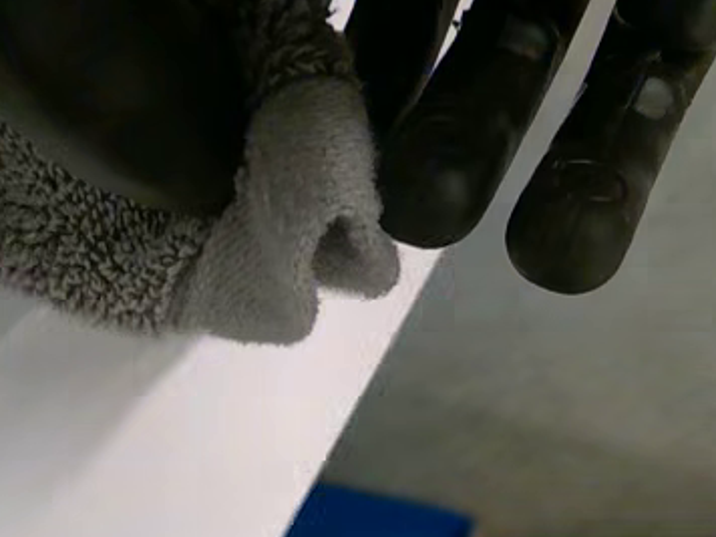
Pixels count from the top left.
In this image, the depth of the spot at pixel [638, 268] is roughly 0.76 meters.
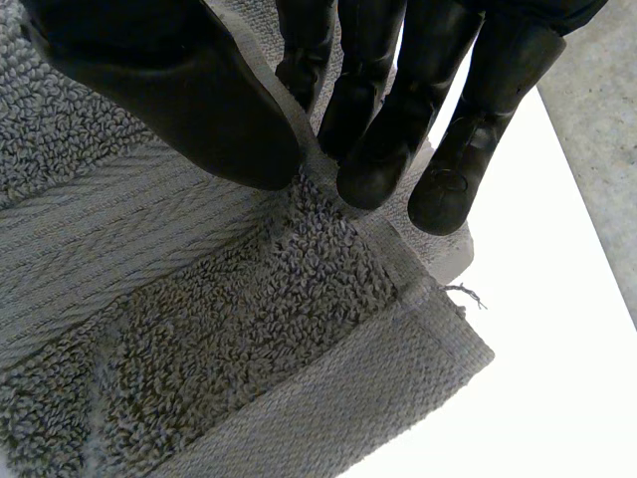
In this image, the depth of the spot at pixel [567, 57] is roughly 0.54 meters.
